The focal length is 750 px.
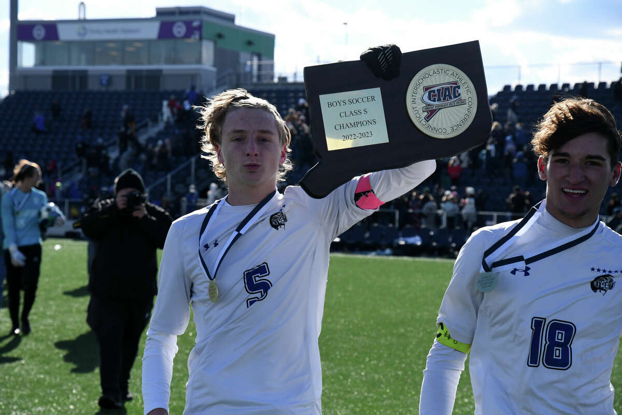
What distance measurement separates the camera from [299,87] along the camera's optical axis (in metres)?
31.6

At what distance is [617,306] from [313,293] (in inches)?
40.1

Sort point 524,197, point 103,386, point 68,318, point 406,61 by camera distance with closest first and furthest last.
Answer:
point 406,61 → point 103,386 → point 68,318 → point 524,197

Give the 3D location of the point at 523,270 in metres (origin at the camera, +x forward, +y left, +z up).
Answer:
(2.48, -0.70, -0.21)

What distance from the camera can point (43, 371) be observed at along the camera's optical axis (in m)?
7.13

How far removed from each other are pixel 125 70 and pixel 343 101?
39.5 metres

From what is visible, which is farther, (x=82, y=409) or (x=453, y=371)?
(x=82, y=409)

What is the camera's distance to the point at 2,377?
6855mm

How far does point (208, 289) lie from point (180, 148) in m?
24.9

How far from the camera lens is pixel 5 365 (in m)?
7.28

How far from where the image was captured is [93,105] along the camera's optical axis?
117 feet

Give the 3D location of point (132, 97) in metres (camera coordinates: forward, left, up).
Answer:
(35.66, 8.43, 5.22)

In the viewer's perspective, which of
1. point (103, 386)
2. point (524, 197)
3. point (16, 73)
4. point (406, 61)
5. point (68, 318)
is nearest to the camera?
point (406, 61)

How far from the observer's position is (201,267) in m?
2.71

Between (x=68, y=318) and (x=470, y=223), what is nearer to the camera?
(x=68, y=318)

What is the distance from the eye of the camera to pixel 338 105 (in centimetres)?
246

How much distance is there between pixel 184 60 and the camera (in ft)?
130

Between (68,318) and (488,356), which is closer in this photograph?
(488,356)

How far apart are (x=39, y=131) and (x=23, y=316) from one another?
2654 cm

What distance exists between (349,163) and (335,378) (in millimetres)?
4849

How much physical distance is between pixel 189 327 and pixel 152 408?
709 cm

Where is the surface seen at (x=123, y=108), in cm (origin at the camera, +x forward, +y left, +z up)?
(3422, 854, 451)

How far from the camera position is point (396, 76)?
2.44 m
